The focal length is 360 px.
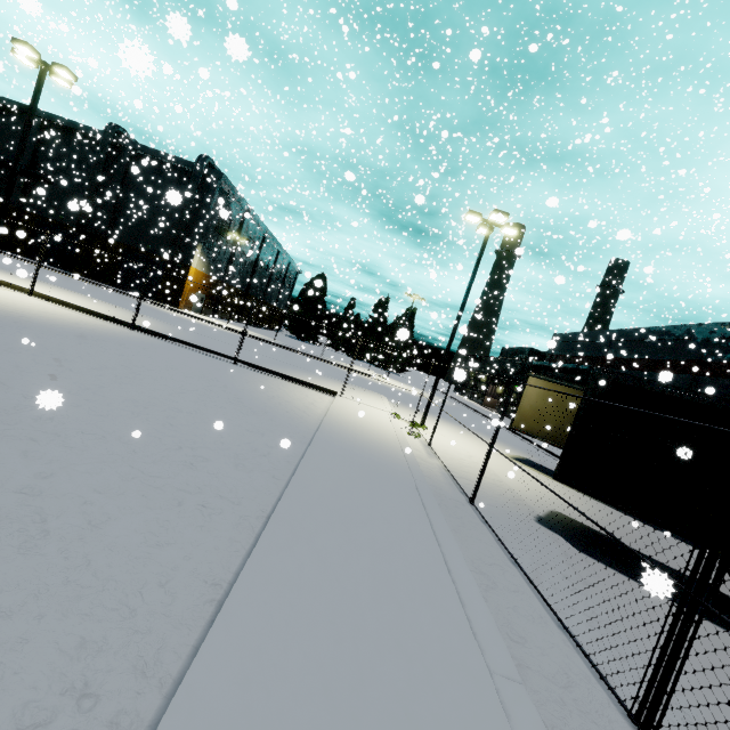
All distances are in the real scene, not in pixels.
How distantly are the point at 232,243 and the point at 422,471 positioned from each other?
48637mm

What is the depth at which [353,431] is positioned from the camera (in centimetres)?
1101

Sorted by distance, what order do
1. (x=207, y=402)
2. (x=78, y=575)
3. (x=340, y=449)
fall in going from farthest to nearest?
(x=207, y=402), (x=340, y=449), (x=78, y=575)

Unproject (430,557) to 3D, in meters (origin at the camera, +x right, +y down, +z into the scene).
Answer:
(0.93, 2.71, 5.15)

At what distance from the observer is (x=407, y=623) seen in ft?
12.1

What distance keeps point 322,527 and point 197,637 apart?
2.15 m

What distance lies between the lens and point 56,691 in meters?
2.28

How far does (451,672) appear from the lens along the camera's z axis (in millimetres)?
3260

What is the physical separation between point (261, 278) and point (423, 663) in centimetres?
6863

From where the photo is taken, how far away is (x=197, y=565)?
12.2 ft

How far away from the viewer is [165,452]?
19.6ft

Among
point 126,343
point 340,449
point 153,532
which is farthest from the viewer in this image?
point 126,343

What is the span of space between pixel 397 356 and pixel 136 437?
60.1m

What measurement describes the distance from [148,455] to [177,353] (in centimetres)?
1055

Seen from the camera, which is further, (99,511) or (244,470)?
(244,470)

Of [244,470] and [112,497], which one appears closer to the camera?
[112,497]

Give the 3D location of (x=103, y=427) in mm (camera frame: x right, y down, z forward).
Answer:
(-4390, 1042, 6121)

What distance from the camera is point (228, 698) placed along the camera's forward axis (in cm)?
243

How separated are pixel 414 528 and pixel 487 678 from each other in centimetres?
260

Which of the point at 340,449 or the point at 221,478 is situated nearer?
the point at 221,478

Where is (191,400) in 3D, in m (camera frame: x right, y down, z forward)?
(-4.39, 0.91, 9.20)

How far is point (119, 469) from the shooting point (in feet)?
16.4

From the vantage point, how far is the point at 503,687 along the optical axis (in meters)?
3.24
